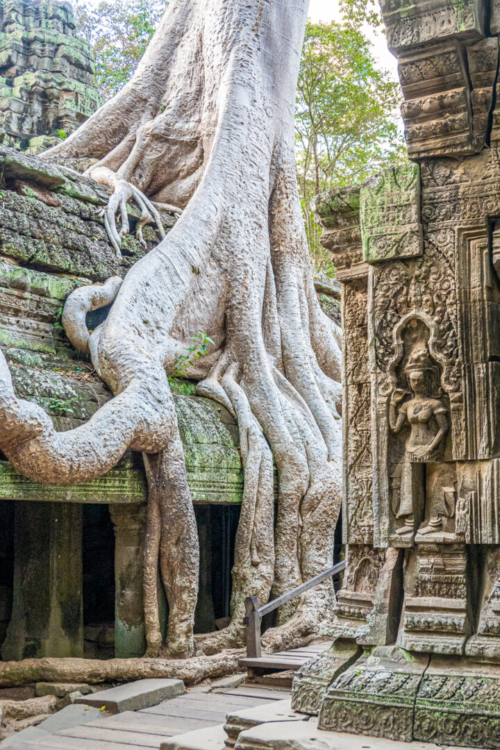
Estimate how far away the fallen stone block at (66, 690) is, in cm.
585.9
